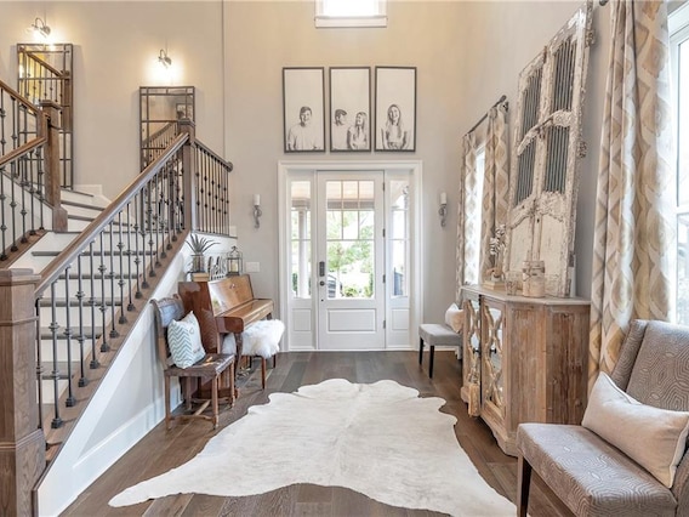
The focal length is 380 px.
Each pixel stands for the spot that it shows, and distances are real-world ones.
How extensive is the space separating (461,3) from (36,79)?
5.65 meters

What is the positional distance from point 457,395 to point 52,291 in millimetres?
3170

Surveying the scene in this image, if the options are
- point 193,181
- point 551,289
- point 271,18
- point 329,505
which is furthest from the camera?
point 271,18

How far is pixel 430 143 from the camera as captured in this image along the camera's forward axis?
5.13 metres

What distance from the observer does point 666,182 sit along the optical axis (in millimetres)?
1829

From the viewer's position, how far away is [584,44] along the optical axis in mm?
2389

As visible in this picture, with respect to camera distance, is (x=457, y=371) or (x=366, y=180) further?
(x=366, y=180)

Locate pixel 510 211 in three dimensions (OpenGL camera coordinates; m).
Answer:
(1.47, 0.41, -3.39)

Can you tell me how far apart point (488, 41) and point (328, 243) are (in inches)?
118

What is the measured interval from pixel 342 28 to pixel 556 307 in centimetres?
455

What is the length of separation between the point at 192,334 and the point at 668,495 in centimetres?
283

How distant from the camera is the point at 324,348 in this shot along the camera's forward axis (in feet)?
17.0

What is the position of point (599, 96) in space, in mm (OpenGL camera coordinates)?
(1587, 1006, -2366)

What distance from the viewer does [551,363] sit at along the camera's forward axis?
2232 mm

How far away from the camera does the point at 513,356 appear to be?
2.38 metres

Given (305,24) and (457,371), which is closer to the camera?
(457,371)

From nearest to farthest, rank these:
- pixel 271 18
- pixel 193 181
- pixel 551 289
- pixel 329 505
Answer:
pixel 329 505 → pixel 551 289 → pixel 193 181 → pixel 271 18

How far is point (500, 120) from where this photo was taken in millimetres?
3666

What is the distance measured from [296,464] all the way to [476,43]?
490cm

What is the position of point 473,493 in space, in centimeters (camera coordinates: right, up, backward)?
(68, -124, -202)

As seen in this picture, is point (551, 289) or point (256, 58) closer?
point (551, 289)

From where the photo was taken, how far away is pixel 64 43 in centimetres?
511

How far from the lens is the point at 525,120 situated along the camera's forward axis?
318cm
